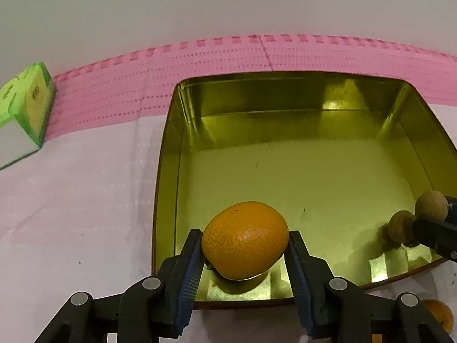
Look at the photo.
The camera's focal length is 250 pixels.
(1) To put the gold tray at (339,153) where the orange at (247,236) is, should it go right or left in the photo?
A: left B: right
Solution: A: left
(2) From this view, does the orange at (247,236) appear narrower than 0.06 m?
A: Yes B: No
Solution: A: Yes
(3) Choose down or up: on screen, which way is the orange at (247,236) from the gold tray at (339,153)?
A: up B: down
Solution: B: down
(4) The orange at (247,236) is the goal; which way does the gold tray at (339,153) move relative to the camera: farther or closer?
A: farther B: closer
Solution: B: closer
